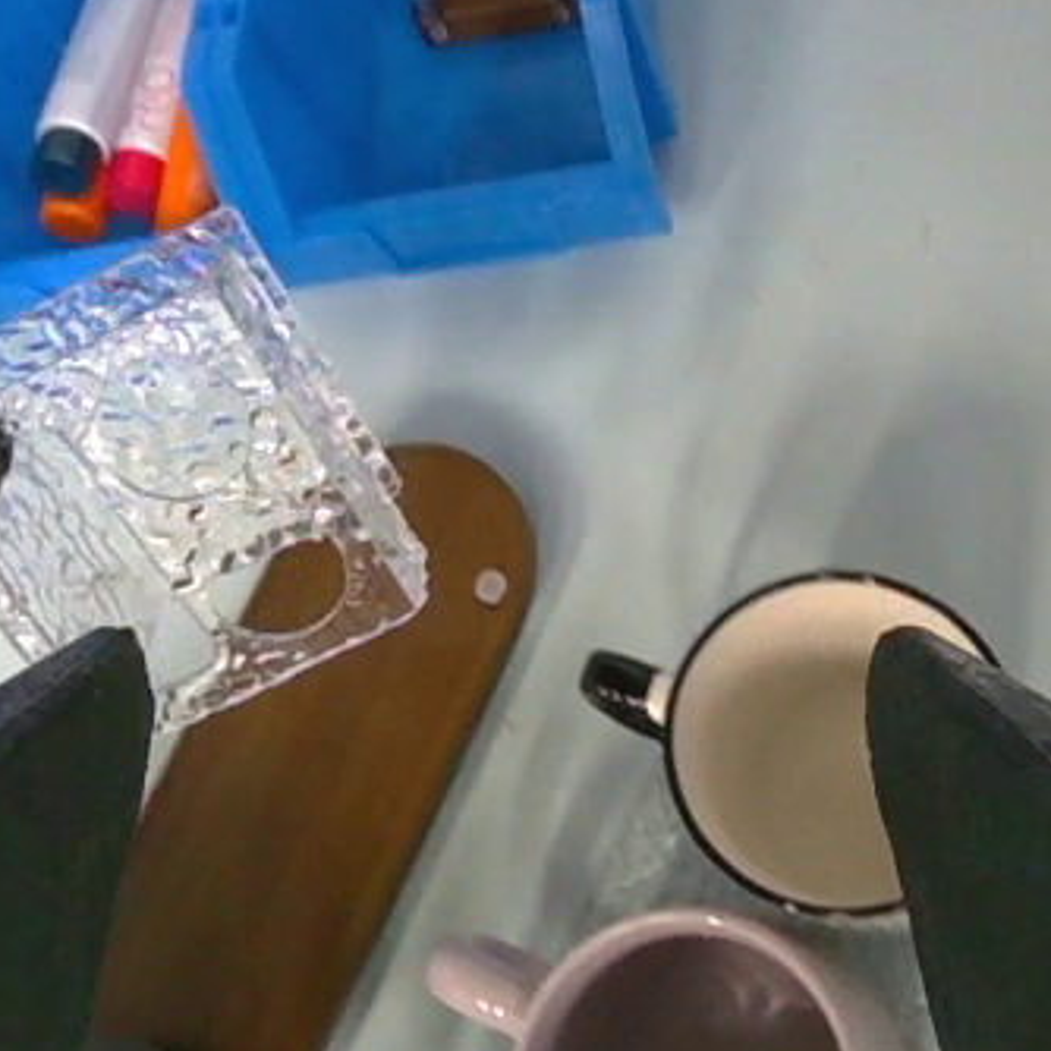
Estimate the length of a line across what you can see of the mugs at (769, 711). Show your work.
True size ≈ 8.1 cm
Edges: (715, 863), (820, 569)
Size in the image = sqrt((820 - 715)^2 + (863 - 569)^2) = 312 px
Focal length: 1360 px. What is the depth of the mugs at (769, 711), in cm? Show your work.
Depth = focal length * true size / size in the image = 1360 * 8.1 / 312 = 35.3 cm
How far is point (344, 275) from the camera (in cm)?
54.2
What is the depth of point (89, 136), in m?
0.58
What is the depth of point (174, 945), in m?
0.46
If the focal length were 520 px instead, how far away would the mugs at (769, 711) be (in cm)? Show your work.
Depth = focal length * true size / size in the image = 520 * 8.1 / 312 = 13.5 cm
